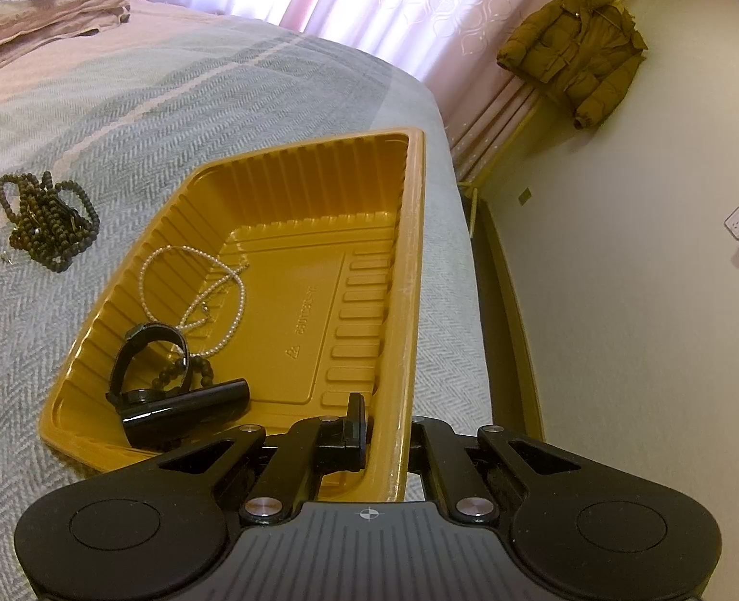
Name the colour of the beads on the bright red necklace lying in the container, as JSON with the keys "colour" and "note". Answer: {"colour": "white", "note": "The necklace in the container is not red; its beads are white and pearl-like."}
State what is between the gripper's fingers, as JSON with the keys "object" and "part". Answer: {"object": "mustard-yellow plastic tray", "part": "side rim"}
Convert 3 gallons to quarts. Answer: 12 quarts
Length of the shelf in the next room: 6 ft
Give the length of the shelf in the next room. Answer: 6 ft
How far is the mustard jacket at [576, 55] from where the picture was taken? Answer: 44.4 inches.
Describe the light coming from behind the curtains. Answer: Bright, with a purplish tint
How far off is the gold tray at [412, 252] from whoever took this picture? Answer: 6.1 inches.
